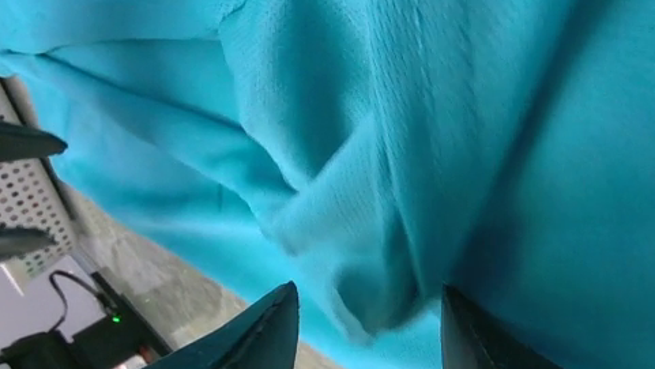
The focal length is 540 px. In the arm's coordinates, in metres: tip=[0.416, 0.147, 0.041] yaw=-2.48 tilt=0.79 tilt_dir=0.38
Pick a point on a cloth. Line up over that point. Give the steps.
Cloth: pixel (534, 108)
Where the gripper would land: (367, 297)
Offset right in the picture ≈ 0.030 m
Offset up in the picture ≈ 0.061 m
Picture right, in the arm's axes = (cos(yaw), sin(yaw)) = (cos(-2.48), sin(-2.48)) = (-0.789, -0.614)
Picture up, in the arm's axes = (-sin(yaw), cos(yaw)) = (0.614, -0.789)
Move = offset right * picture right + offset up * picture up = 0.030 * (-0.789, -0.614) + 0.061 * (0.614, -0.789) = (0.014, -0.067) m
Target = tip + move = (0.416, 0.147) + (0.014, -0.067) = (0.430, 0.080) m
Length of the move = sqrt(0.014^2 + (-0.067)^2) = 0.068 m
Lined up before the move (within 0.02 m)? 0.068 >= 0.02, so no
